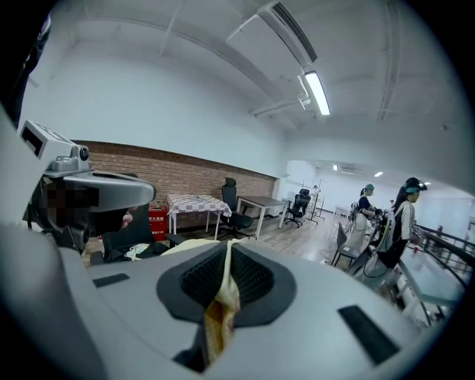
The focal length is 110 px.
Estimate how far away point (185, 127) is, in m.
1.538
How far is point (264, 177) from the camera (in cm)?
325.5
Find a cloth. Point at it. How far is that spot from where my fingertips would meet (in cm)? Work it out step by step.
Where the fingertips would meet: at (224, 242), depth ~ 10.7 cm
Cloth: at (179, 202), depth ~ 140.2 cm
Ahead = object depth - fingertip depth = 140.2 - 10.7 = 129.5 cm
Right of the fingertips ~ -67.9 cm
Down from the fingertips ~ 11.2 cm
Distance = sqrt(ahead**2 + right**2 + down**2) = sqrt(129.5**2 + (-67.9)**2 + 11.2**2) = 146.6 cm
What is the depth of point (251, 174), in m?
2.858
